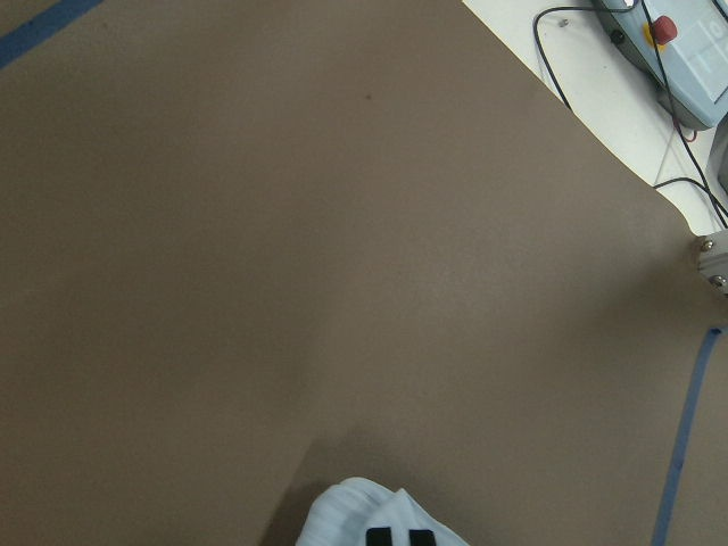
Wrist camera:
Which of pixel x=700, y=221 or pixel x=124, y=374 is the shorter distance from the camera? -> pixel x=124, y=374
Would you say pixel x=9, y=22 lies more than 0.33m from where the camera is? (Y/N) -> N
Tell me the distance between the camera and pixel x=64, y=19. I need it in m. -> 0.224
More than 0.1m between the camera and pixel x=429, y=340? (Y/N) -> Y
What's the z-distance of pixel x=231, y=493 from the camera, in m? -> 0.202
